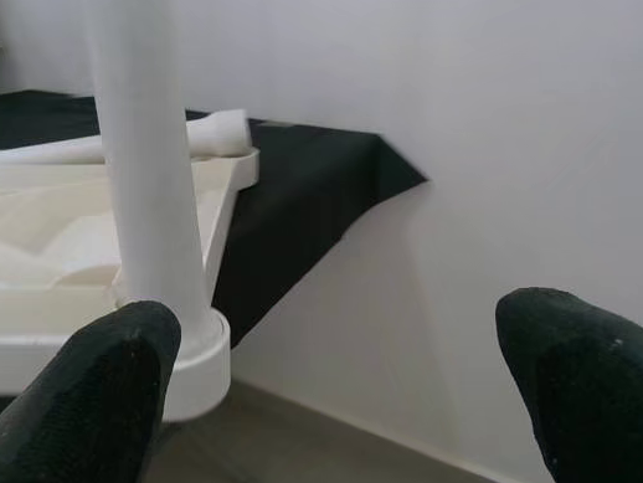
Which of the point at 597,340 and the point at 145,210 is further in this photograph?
the point at 145,210

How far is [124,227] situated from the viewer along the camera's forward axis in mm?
240

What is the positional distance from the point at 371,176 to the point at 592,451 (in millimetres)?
734

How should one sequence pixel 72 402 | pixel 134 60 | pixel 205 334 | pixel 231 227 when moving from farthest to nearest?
pixel 231 227 > pixel 205 334 > pixel 134 60 > pixel 72 402

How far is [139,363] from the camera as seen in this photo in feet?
0.258

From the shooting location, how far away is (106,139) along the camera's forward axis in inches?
8.79

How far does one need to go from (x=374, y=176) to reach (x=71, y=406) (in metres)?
0.759

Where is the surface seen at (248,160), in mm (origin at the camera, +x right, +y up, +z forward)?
(-82, 91, 566)

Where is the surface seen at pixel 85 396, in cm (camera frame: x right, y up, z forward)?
(-3.2, -2.1, 6.7)

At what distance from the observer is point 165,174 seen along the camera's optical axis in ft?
0.747

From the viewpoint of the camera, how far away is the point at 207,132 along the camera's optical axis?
55.3cm

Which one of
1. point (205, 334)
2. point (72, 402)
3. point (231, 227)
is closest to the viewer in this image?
point (72, 402)

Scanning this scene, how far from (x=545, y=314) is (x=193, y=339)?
0.209m

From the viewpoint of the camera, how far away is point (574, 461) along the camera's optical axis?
0.075m

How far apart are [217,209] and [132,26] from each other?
259mm

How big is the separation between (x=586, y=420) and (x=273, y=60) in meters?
0.821

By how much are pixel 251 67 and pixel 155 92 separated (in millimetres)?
671

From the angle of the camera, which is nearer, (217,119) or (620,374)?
(620,374)

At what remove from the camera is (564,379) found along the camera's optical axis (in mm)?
78

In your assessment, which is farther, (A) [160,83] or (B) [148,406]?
(A) [160,83]

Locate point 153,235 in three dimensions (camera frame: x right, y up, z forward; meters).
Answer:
(-0.081, 0.003, 0.238)

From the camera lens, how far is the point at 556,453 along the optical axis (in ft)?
0.261

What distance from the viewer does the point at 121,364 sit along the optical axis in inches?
2.93
